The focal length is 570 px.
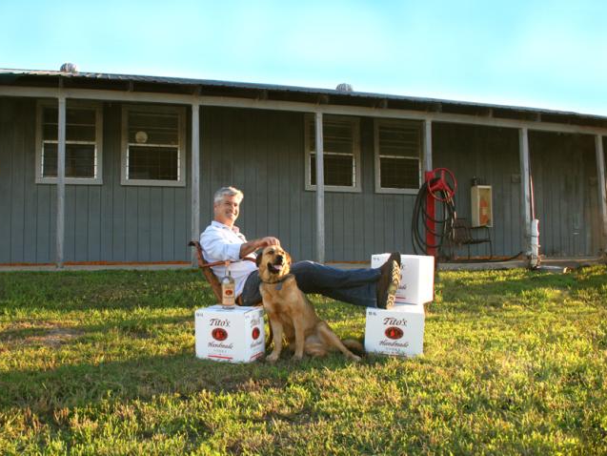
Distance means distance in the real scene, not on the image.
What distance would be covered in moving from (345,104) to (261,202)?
2.01 metres

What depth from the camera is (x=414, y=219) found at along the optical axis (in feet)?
27.6

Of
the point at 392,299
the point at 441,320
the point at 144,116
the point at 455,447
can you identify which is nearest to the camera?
the point at 455,447

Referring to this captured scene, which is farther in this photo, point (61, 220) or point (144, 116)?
point (144, 116)

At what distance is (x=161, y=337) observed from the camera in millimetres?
4374

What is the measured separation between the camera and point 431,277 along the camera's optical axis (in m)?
4.32

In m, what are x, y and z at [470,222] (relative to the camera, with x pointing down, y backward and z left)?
(-0.09, -9.72, -2.93)

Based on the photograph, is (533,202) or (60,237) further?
(533,202)

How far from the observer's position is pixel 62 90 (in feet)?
25.1

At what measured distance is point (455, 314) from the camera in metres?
5.08

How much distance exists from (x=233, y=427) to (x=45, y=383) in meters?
1.26

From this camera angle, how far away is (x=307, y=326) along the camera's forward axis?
11.9ft

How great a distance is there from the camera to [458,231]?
31.4ft

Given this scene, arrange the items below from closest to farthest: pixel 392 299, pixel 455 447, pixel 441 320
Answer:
pixel 455 447 < pixel 392 299 < pixel 441 320

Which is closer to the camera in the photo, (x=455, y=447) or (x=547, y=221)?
(x=455, y=447)

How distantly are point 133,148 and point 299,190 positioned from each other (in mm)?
2546

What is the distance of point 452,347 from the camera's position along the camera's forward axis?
377 cm

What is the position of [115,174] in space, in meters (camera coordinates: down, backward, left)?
(-0.79, -8.73, 2.73)

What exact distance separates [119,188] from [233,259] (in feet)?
18.0

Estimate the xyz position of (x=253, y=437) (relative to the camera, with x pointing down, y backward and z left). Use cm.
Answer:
(84, -234, 20)

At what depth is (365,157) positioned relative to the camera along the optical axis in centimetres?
944

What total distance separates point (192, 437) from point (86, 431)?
17.6 inches

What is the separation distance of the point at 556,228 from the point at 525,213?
2.26 metres
